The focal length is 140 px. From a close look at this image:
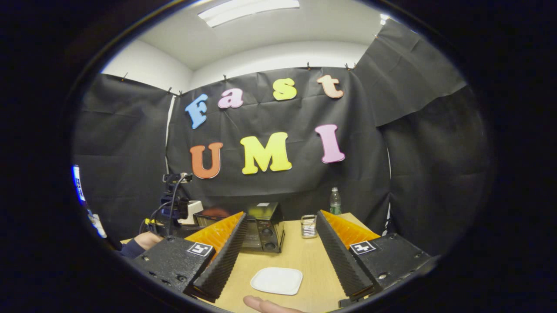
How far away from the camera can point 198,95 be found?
1108 millimetres

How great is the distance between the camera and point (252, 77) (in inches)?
43.20

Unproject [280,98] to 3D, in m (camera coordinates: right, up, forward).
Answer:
(0.006, 0.566, 1.036)

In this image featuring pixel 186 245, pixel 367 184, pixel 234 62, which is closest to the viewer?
pixel 186 245

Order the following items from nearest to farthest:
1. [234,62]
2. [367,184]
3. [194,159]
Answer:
[367,184]
[194,159]
[234,62]

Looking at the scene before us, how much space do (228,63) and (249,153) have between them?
5.913 feet

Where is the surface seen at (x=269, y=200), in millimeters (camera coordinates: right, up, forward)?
(-65, -310, 893)

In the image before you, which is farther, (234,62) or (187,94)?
(234,62)

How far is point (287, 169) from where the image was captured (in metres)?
0.928

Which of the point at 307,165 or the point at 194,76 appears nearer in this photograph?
the point at 307,165

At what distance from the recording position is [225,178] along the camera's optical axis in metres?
0.938

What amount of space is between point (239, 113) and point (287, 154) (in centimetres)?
53.9

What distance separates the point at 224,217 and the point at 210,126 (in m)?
0.888

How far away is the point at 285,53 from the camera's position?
1345mm

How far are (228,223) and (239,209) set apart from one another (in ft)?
1.459

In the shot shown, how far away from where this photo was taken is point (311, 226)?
0.535 m

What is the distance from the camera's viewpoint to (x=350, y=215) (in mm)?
654

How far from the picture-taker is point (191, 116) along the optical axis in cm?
106.0

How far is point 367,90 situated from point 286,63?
0.949m

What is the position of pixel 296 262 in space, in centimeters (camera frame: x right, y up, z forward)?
(5.7, -38.9, 34.4)

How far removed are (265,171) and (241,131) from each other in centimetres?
38.5

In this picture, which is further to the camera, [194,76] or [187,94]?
[194,76]

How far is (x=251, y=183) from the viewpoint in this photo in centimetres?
92.7
